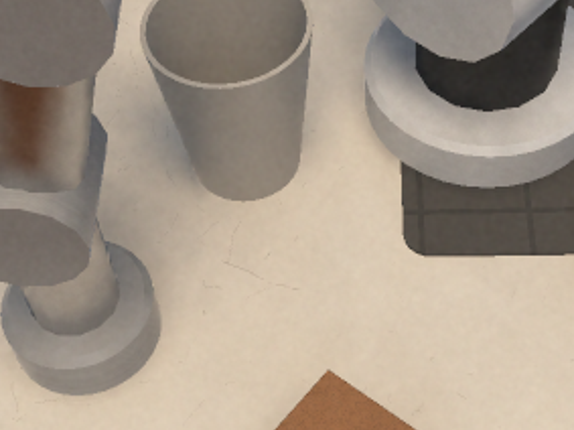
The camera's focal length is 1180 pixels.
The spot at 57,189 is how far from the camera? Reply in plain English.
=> 49.2 cm from the camera.
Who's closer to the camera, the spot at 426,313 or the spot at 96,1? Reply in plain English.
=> The spot at 96,1 is nearer the lens.
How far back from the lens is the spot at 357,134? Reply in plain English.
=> Close to 69.1 cm.
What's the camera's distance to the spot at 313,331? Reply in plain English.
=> Its depth is about 61.4 cm.
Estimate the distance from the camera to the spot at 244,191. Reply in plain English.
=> 65.8 cm.
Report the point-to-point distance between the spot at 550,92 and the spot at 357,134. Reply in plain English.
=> Roughly 11.4 cm in a straight line.
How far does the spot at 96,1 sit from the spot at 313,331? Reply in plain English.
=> Approximately 27.2 cm.
